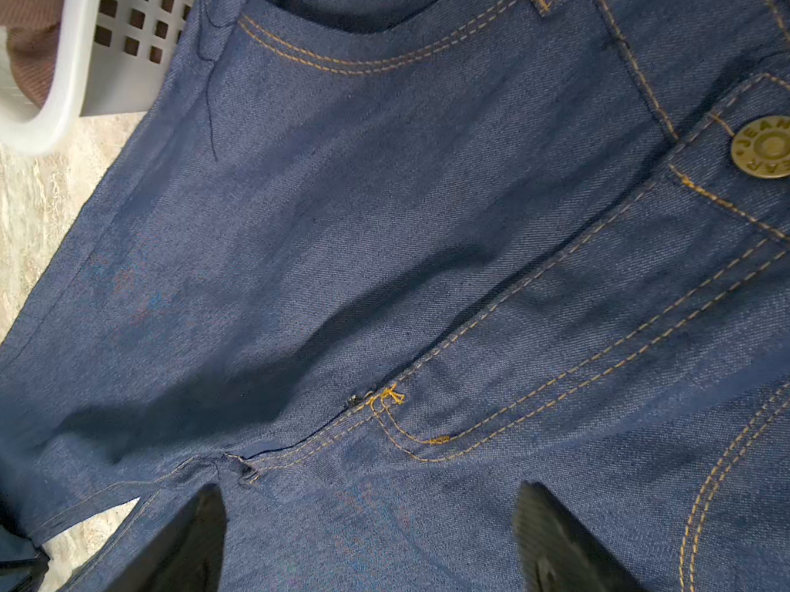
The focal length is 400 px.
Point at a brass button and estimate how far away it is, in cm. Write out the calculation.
Position in the image: (774, 144)
Opposite edges: (774, 115), (774, 178)
Apparent span = 178 - 115 = 63 px
Actual span ≈ 2.0 cm
Depth = focal length * actual span / apparent span = 400 * 2.0 / 63 = 12.7 cm
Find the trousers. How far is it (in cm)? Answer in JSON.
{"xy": [430, 268], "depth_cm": 19.7}
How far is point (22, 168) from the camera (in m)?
0.347
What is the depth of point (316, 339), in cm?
22.7
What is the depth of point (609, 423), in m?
0.149
